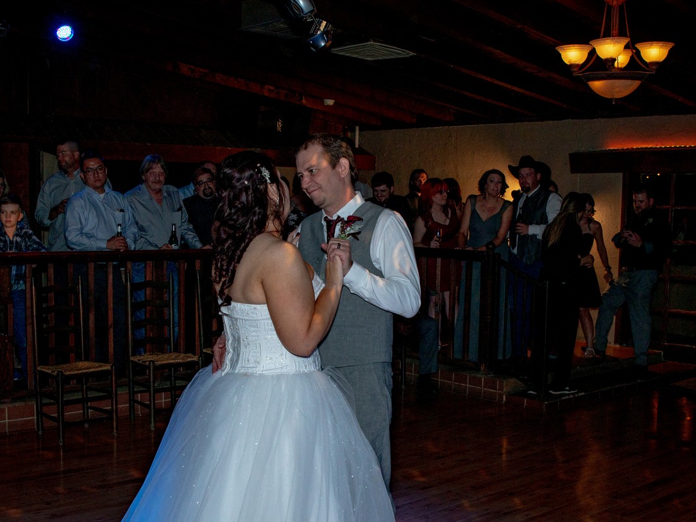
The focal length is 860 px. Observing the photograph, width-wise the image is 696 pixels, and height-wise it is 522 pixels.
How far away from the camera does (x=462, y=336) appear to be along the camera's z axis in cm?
751

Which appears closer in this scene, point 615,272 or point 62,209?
point 62,209

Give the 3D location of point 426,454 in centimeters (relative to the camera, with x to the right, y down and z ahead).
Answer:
(49, 122, 536)

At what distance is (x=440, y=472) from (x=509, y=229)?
3.30m

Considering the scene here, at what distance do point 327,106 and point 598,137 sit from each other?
154 inches

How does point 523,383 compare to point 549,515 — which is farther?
point 523,383

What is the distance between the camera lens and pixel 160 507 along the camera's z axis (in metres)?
2.82

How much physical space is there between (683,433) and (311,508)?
432 centimetres

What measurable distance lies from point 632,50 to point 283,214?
16.8 feet

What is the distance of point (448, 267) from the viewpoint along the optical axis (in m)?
7.55

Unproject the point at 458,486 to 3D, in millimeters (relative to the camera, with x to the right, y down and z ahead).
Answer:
(616, 1260, 4753)

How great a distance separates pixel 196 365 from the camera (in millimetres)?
6326

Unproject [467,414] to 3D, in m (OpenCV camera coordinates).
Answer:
(0.91, 1.17, 6.51)

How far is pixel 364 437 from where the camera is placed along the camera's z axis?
9.67 ft

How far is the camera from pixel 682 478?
508cm

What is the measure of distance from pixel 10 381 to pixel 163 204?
2.04 metres

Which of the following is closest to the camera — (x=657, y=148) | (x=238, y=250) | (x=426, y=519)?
(x=238, y=250)

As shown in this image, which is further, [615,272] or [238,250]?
[615,272]

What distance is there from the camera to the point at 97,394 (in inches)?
248

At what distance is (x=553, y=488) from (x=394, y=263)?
2.22m

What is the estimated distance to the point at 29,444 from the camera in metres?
5.44

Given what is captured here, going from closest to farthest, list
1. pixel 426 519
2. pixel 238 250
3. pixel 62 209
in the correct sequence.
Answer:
pixel 238 250
pixel 426 519
pixel 62 209

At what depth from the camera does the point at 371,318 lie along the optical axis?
3292 millimetres
